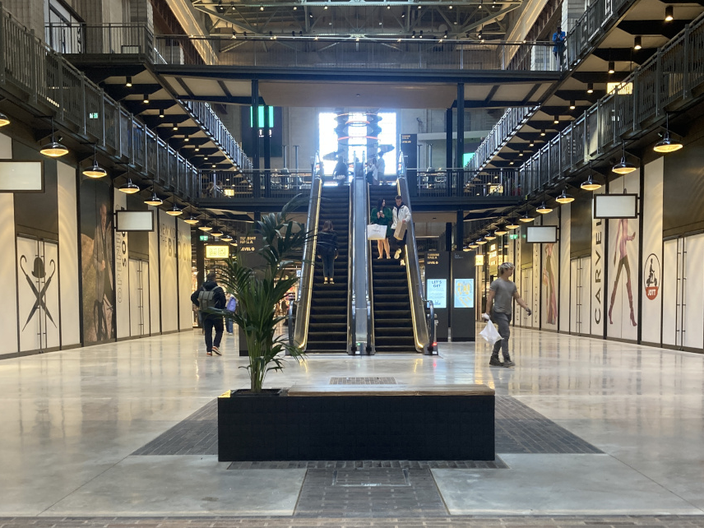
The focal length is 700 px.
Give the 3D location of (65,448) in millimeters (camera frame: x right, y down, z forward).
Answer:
(-2210, 1424, 5434)

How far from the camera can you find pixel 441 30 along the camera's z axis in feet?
120

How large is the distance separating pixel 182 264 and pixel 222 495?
25542mm

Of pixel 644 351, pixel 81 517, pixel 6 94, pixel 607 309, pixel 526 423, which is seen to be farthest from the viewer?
pixel 607 309

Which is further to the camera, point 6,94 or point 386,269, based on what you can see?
point 386,269

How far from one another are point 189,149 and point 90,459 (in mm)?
29075

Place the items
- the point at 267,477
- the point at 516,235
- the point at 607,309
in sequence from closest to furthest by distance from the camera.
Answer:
the point at 267,477
the point at 607,309
the point at 516,235

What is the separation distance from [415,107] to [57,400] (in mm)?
21300

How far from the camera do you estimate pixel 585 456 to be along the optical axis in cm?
503

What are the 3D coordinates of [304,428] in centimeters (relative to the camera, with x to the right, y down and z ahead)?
(-34, 117, 498)

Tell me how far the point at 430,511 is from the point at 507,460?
1.30 metres

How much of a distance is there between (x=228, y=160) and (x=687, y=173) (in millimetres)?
24430

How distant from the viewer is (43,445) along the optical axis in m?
5.57

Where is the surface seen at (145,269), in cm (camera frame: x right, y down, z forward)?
(-700, 18, 2392)

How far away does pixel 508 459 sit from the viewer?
16.3ft

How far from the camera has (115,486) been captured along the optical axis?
432cm

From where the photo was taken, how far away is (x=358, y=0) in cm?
2939

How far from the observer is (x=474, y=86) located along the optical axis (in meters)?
24.2

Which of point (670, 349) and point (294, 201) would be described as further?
point (670, 349)

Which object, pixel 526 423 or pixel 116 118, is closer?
pixel 526 423

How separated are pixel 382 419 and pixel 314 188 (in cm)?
1623

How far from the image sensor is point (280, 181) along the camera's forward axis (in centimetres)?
2461

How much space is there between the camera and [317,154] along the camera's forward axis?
2866cm
